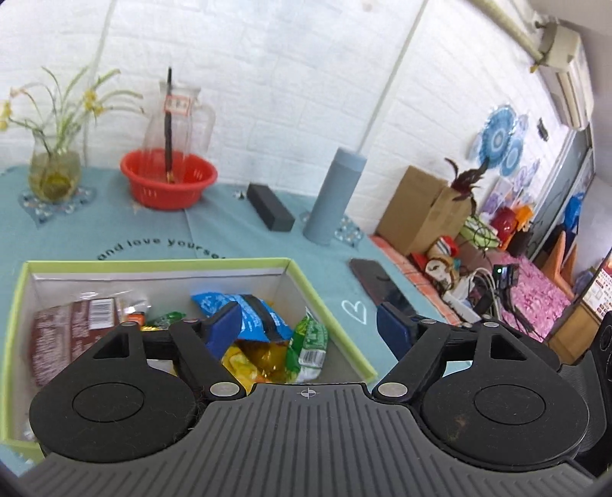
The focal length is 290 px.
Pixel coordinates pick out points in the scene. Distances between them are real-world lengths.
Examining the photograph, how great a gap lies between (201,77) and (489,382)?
23.82 inches

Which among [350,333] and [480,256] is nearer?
[350,333]

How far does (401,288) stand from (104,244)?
0.510 m

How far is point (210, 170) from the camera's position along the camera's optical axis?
511mm

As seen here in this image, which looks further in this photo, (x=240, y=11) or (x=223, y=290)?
(x=240, y=11)

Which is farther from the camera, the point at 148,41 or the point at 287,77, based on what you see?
the point at 287,77

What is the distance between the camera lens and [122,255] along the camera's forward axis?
32.4cm

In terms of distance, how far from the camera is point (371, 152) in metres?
0.761

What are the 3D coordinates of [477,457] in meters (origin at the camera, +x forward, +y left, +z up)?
(0.034, -0.031, -0.041)

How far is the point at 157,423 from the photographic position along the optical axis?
4.5cm

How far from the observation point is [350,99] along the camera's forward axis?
63.6 cm

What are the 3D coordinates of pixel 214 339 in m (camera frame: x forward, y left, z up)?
(0.103, 0.038, -0.039)

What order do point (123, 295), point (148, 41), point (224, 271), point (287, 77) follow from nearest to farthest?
point (123, 295) < point (224, 271) < point (148, 41) < point (287, 77)

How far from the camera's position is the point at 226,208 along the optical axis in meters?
0.536

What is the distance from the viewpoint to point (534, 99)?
3.100ft

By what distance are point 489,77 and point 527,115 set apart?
0.462 metres

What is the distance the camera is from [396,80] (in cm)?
64.2

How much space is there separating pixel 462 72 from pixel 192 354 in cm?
99.3

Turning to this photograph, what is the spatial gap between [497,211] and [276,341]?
1.532 m

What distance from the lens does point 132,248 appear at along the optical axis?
344 millimetres

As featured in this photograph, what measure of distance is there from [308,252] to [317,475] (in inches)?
18.95

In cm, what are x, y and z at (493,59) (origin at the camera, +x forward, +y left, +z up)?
(71.8, -65.5, 64.7)

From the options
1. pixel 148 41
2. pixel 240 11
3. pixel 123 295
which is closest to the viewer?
pixel 123 295
